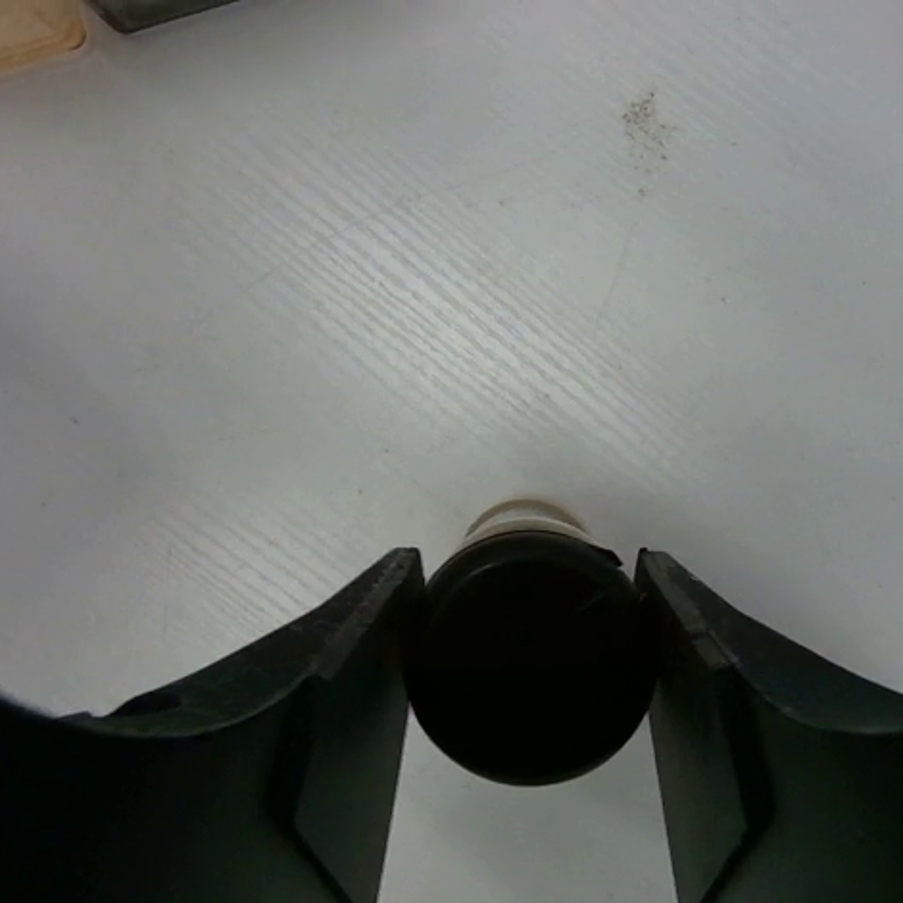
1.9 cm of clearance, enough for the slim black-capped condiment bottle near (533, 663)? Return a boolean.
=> False
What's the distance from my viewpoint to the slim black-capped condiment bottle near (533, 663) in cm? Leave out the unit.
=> 11.4
